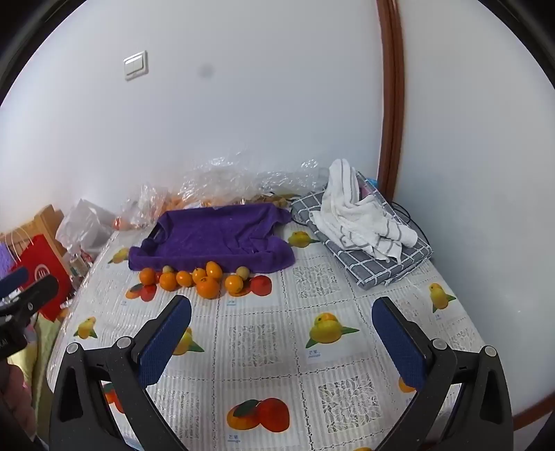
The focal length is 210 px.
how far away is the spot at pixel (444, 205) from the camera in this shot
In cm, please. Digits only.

43.1

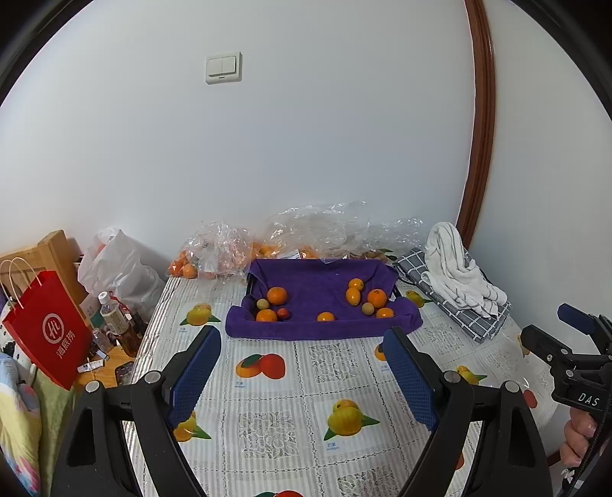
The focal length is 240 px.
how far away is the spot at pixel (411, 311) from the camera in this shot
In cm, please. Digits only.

42.9

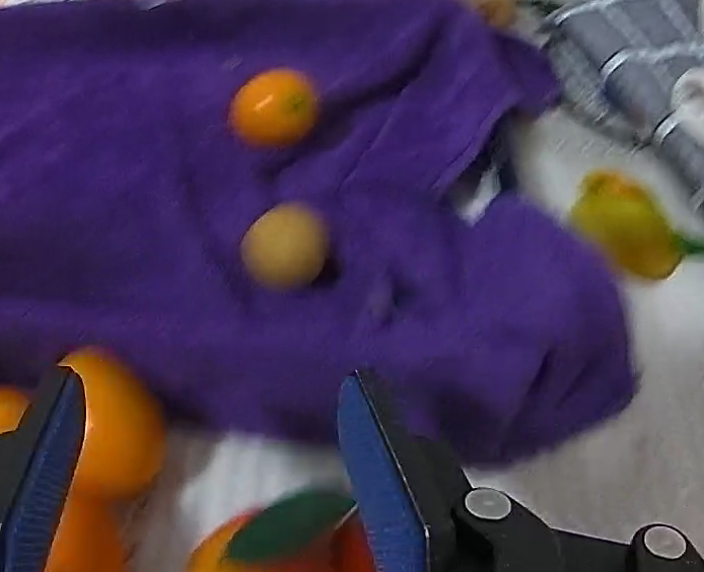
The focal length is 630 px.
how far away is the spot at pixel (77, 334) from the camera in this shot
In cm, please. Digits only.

15.9

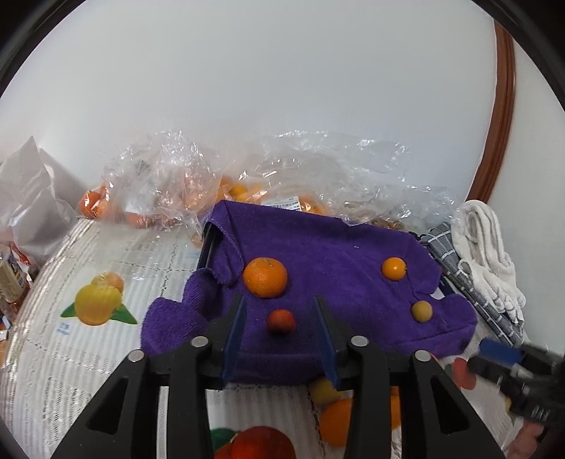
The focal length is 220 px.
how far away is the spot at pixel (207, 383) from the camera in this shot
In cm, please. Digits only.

6.4

